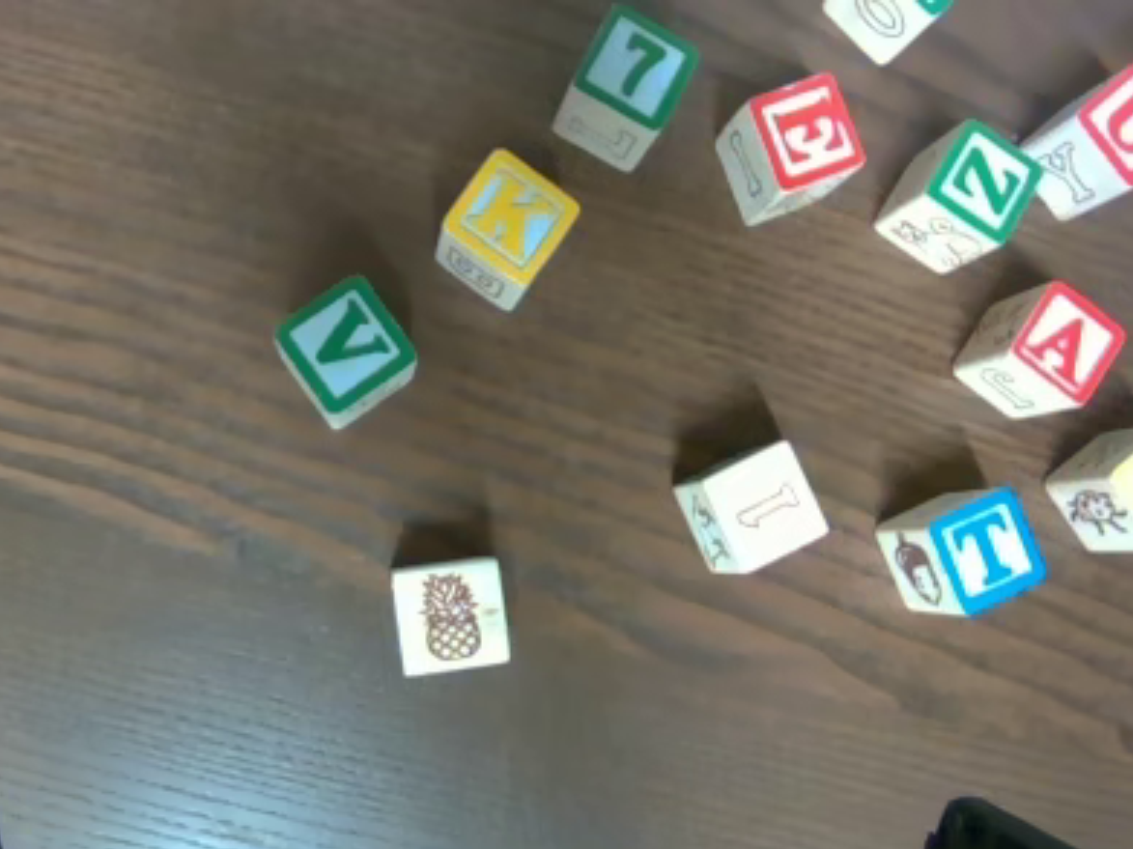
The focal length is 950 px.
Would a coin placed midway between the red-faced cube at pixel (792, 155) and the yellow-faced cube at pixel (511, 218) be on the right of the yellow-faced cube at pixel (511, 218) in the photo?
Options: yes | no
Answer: yes
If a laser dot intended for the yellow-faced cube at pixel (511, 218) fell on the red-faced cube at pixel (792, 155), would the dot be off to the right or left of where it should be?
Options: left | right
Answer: right
